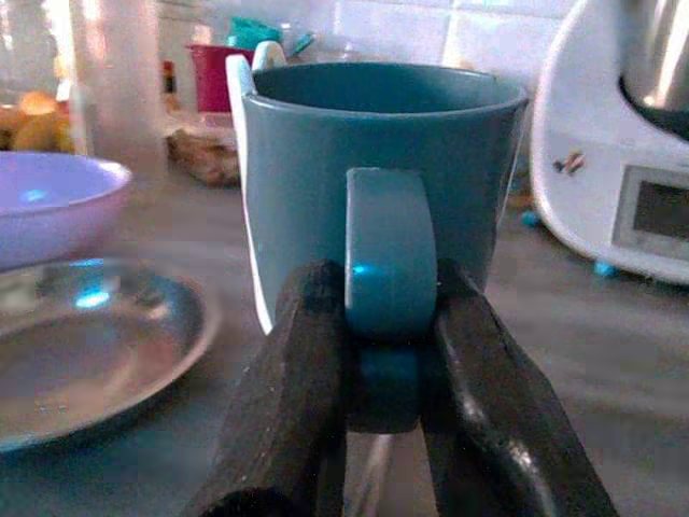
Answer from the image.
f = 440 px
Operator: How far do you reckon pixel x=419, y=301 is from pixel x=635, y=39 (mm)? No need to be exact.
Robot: 486 millimeters.
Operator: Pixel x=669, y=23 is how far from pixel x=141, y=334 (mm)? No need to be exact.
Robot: 506 millimeters.
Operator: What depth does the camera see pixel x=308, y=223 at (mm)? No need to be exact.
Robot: 100 millimeters.
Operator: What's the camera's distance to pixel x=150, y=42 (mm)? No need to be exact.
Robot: 395 millimeters.
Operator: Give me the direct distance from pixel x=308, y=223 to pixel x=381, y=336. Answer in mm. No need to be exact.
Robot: 37 millimeters.
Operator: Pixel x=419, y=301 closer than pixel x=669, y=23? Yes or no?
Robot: Yes.
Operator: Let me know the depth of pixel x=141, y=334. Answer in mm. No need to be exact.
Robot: 247 millimeters.
